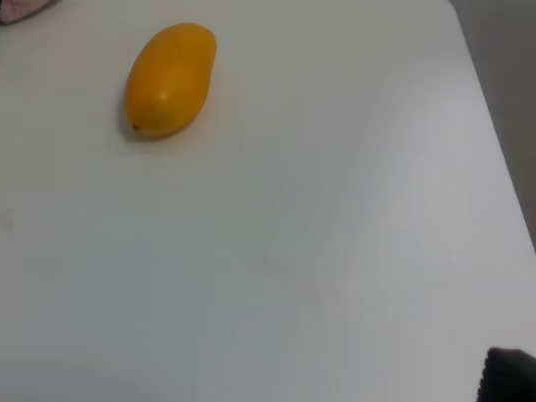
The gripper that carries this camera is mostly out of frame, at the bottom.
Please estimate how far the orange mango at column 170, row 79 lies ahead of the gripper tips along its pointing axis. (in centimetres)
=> Around 37.9 cm forward.
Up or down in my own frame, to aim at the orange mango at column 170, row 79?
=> Head up to aim at the orange mango at column 170, row 79.
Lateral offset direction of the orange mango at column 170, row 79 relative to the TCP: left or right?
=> That's left.
